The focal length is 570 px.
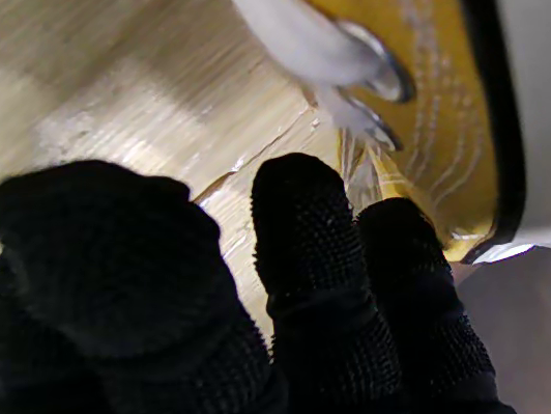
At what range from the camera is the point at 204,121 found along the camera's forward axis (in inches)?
5.47

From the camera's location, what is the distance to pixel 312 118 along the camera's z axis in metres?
0.171

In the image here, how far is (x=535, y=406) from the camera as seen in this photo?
42.3 cm

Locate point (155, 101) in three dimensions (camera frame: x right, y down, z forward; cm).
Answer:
(-2.4, -2.2, 12.3)

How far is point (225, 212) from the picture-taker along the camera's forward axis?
0.183 m

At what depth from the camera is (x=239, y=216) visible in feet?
0.632

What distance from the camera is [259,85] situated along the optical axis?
0.464ft

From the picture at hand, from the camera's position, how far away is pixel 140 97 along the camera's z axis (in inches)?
4.71

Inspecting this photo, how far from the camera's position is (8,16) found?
90 millimetres

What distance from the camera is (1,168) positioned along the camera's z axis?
0.366 ft
